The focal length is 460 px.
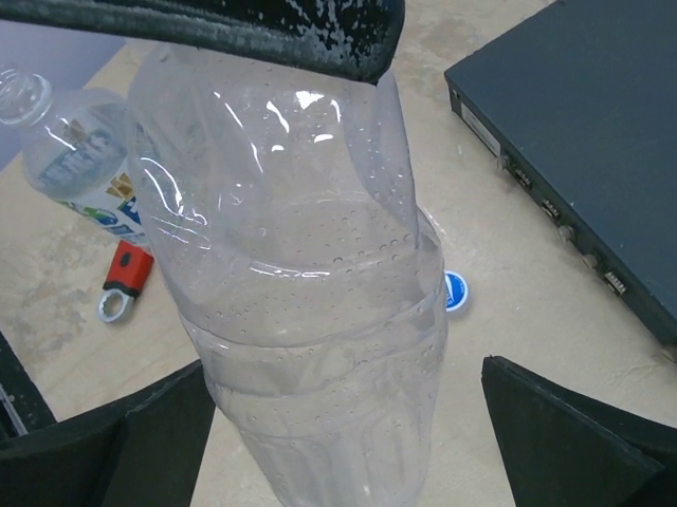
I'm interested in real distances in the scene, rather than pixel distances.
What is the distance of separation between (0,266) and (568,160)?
0.531m

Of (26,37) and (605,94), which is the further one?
(26,37)

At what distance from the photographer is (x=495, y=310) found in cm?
30.8

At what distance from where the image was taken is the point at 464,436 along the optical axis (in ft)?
0.935

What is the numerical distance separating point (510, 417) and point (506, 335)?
0.628ft

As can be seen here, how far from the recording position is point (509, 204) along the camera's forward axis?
333 mm

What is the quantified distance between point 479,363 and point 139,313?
28.4cm

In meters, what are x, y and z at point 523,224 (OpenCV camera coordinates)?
(0.133, -0.021, 0.324)

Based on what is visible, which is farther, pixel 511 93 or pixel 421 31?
pixel 421 31

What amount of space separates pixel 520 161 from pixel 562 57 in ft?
0.278

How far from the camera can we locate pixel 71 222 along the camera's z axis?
0.468m

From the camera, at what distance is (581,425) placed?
0.272 ft

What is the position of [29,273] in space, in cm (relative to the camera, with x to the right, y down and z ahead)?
(-30.4, 1.9, 46.0)

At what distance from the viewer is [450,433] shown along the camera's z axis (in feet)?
0.946

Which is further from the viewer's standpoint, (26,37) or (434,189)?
(26,37)

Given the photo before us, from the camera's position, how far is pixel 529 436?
0.351 feet

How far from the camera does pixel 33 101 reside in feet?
0.779
